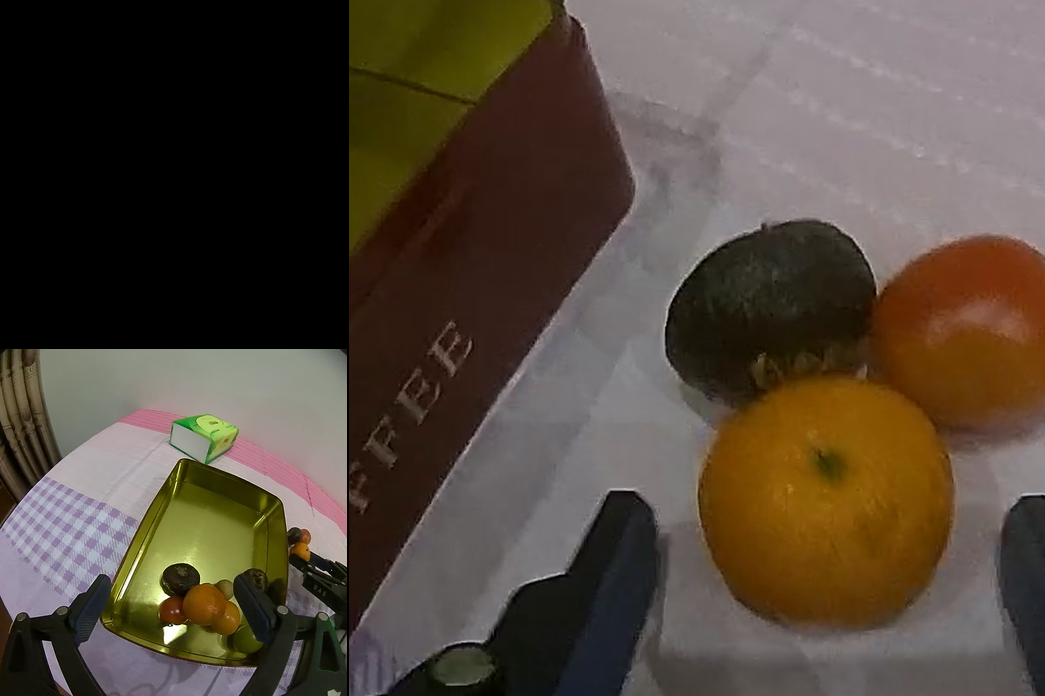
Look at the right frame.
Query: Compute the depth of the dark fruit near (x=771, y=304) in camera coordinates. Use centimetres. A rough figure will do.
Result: About 12 centimetres.
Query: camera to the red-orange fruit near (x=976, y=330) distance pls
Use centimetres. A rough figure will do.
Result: 12 centimetres, roughly.
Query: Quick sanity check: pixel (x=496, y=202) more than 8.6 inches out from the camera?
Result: No.
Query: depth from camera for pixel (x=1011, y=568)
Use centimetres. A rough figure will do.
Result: Roughly 11 centimetres from the viewpoint.
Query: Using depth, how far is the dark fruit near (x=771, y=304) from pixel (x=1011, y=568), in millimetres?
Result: approx 53 millimetres
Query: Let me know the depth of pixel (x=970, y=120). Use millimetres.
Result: Maybe 170 millimetres.
